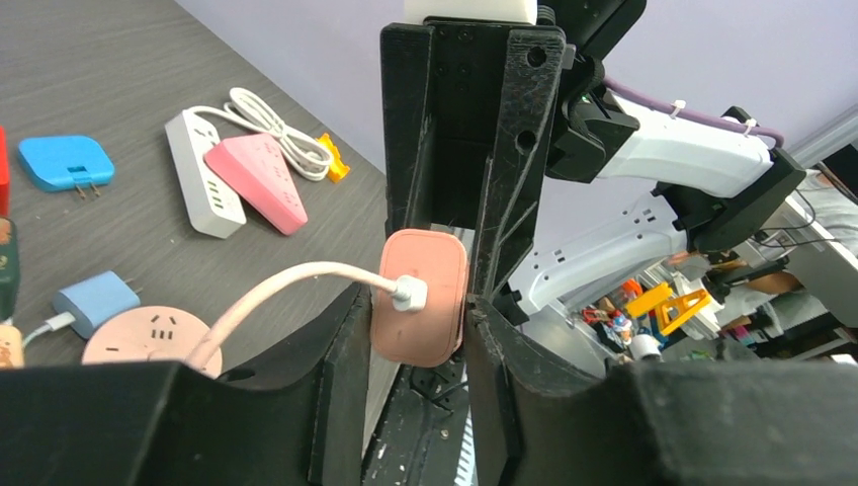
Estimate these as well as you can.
Length of the straight line joining the pink power strip at pixel (245, 161) and the white power strip at pixel (212, 203)? No need to be exact. Answer in a sentence. The actual distance between the pink power strip at pixel (245, 161) and the white power strip at pixel (212, 203) is close to 3 in.
wondering how long the pink power strip at pixel (245, 161) is
No need to be exact. Answer in a sentence. Measured along its longest side, the pink power strip at pixel (245, 161) is about 5 in.
